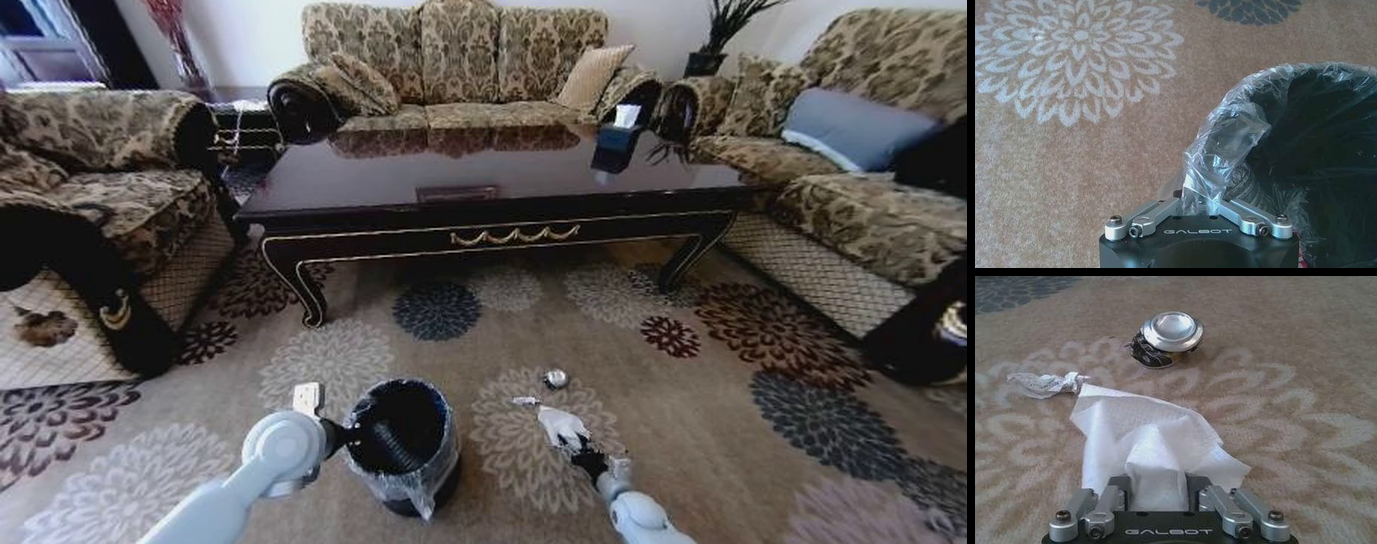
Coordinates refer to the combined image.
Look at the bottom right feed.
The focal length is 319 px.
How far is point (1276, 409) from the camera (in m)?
0.276
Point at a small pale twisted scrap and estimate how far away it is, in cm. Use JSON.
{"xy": [1045, 381], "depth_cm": 32.7}
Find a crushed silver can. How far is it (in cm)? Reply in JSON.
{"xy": [1166, 339], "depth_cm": 33.7}
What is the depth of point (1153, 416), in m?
0.231
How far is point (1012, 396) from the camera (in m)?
0.339
